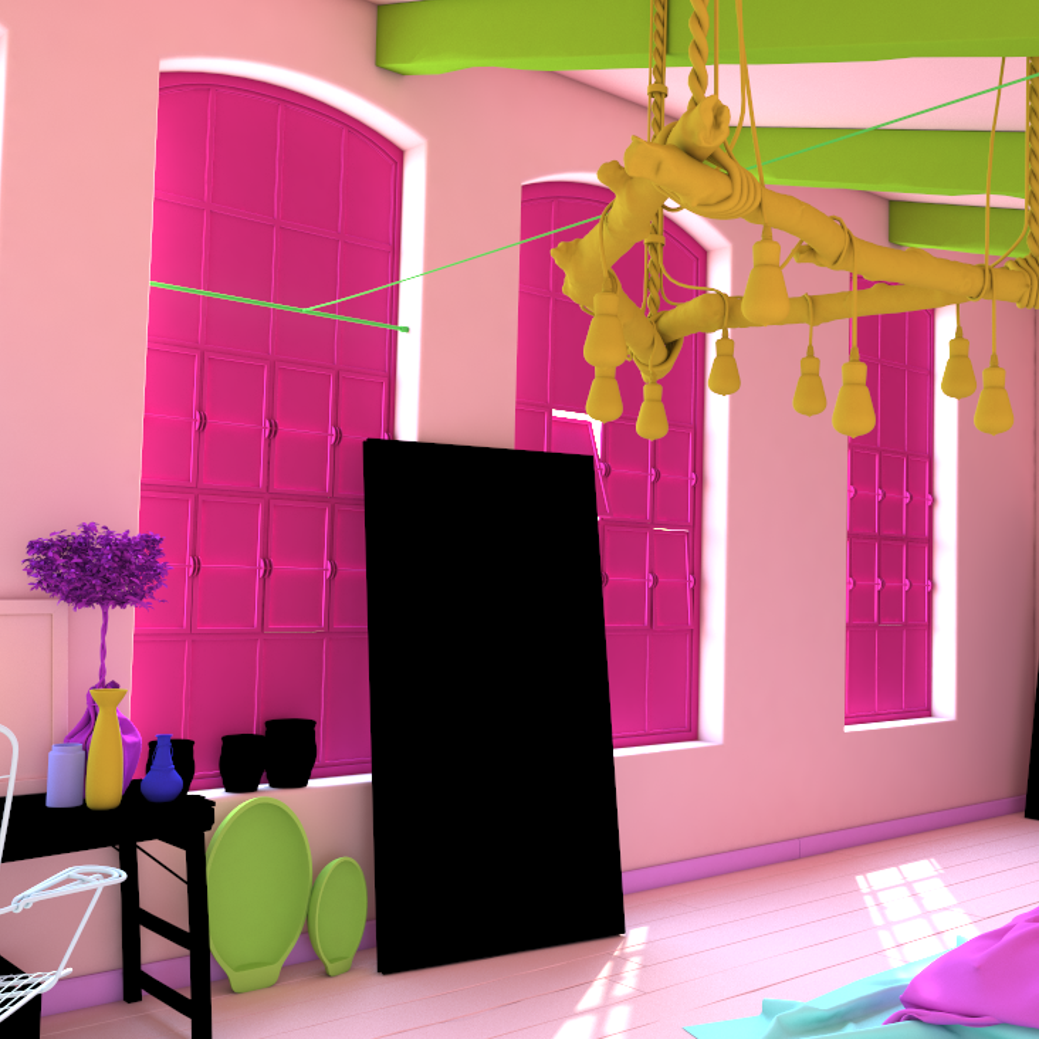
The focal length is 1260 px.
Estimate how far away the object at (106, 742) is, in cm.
413.3
